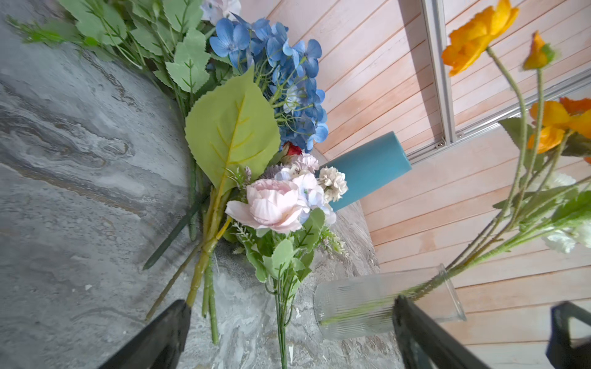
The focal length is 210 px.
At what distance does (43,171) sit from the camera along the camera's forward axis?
0.16 metres

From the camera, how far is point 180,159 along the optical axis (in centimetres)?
25.5

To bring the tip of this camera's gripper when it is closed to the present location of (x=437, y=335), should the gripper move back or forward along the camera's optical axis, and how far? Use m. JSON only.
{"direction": "back", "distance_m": 0.026}

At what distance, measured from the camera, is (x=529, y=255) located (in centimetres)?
58.8

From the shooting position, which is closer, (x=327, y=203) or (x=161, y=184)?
(x=161, y=184)

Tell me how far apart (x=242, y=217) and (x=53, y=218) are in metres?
0.14

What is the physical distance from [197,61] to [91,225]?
18.1 cm

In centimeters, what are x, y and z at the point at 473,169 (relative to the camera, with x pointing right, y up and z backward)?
(64.6, 6.9, -72.4)

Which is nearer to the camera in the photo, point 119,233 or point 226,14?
point 119,233

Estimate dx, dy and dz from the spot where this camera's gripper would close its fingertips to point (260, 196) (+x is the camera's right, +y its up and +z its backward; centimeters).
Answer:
(-2.4, 4.6, -8.6)

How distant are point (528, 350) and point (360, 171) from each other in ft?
2.23

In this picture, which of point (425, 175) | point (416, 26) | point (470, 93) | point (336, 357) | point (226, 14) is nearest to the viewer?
point (226, 14)

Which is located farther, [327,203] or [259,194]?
[327,203]

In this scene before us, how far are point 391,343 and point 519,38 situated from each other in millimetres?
807

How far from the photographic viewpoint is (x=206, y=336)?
20.2 cm

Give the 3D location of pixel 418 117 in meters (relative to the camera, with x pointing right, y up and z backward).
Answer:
(0.436, 0.229, -0.698)

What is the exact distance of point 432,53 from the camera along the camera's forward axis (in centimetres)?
48.1

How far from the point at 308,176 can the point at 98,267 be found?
0.20 meters

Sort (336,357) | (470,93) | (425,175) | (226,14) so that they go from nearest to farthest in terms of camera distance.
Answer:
(226,14) → (336,357) → (470,93) → (425,175)

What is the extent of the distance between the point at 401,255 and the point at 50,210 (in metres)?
0.90

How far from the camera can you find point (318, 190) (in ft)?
0.82

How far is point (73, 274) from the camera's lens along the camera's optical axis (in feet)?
0.48

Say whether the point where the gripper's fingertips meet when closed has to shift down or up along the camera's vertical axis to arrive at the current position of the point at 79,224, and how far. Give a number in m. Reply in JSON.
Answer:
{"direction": "up", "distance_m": 0.027}

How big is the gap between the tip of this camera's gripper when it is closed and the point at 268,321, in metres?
0.20

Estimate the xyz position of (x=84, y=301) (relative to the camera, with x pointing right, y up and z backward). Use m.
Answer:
(-0.146, -0.074, -0.147)

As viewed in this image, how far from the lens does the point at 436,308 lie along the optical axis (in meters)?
0.27

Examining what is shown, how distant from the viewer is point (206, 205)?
0.24 metres
